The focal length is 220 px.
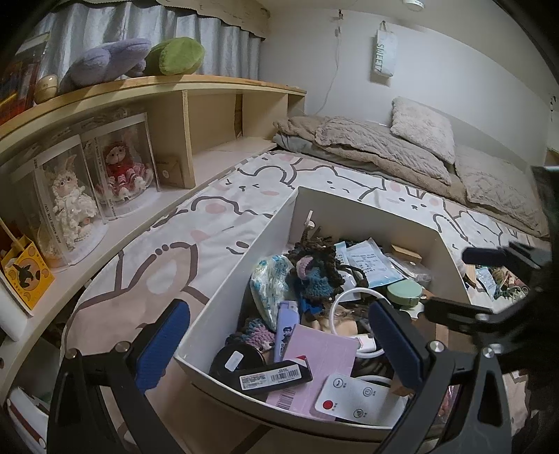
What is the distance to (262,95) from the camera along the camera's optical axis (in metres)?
0.892

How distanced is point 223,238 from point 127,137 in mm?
342

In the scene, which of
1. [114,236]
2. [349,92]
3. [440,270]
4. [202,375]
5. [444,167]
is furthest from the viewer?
[349,92]

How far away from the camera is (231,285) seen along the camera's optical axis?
174 millimetres

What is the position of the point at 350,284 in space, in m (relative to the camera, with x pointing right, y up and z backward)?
(0.090, -0.055, -0.247)

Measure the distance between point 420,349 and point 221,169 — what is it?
24.89 inches

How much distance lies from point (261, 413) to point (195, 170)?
2.065 ft

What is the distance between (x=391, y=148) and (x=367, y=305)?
0.828 m

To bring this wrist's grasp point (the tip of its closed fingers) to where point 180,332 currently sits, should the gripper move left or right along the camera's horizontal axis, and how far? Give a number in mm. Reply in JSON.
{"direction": "left", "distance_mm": 48}

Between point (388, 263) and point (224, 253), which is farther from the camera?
point (224, 253)

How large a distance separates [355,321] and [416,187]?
0.820 meters

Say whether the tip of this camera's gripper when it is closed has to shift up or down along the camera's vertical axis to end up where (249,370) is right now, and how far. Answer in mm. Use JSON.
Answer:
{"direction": "down", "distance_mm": 74}

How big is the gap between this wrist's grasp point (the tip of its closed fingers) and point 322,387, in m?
0.100

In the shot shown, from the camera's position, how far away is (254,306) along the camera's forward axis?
216 millimetres

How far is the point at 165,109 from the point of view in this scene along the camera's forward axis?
0.368 m

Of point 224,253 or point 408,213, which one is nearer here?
point 224,253

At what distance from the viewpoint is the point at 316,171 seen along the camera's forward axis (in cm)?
73.2

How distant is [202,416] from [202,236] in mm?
290

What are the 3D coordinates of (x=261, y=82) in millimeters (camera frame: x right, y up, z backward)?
(-55, 551, -606)

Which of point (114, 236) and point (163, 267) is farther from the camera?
point (114, 236)

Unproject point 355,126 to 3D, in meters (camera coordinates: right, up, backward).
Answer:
(0.351, 0.502, -0.812)

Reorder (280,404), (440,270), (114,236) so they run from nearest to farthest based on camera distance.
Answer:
1. (280,404)
2. (440,270)
3. (114,236)

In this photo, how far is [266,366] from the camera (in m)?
0.156

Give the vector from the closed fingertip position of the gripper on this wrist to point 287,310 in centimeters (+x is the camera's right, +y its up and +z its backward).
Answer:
(1.1, -4.1, -8.9)

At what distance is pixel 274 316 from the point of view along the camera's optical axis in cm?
21.2

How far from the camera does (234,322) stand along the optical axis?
199 mm

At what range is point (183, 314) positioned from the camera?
0.319 feet
